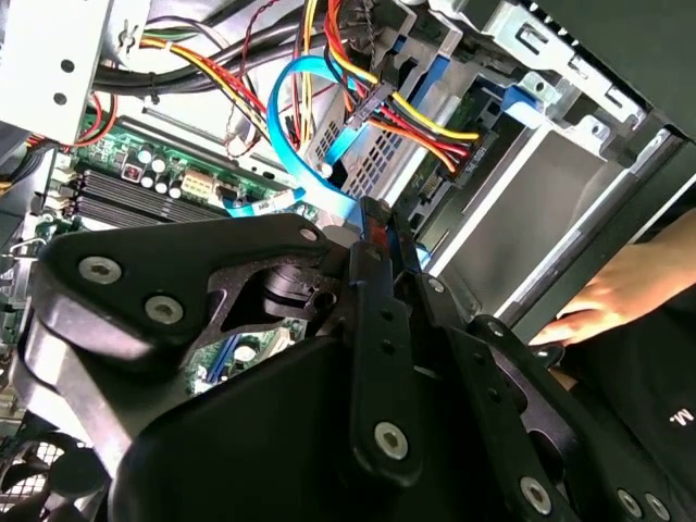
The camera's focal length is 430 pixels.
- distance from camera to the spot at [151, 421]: 2.5 in
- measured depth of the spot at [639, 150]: 6.9 in
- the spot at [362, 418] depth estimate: 2.6 in
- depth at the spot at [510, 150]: 7.1 in
